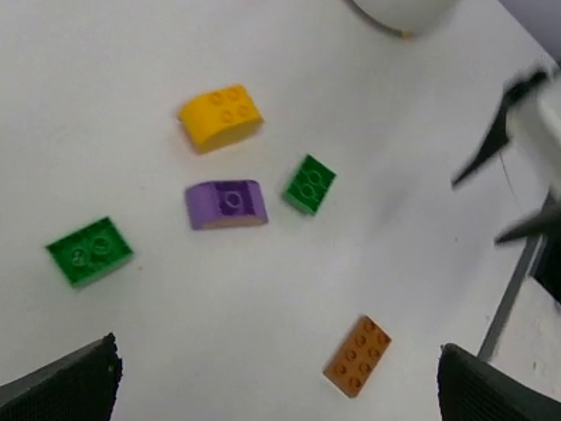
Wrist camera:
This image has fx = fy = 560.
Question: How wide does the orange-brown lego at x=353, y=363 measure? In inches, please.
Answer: About 1.3 in.

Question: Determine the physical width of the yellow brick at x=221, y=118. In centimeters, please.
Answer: My estimate is 5.9 cm.

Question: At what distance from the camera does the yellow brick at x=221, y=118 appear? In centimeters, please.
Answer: Somewhere near 42.2 cm.

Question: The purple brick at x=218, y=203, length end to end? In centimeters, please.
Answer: Approximately 5.8 cm.

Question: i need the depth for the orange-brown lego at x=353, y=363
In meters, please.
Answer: That's 0.447 m.

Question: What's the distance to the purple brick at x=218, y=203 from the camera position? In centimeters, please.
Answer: 41.7 cm or so.

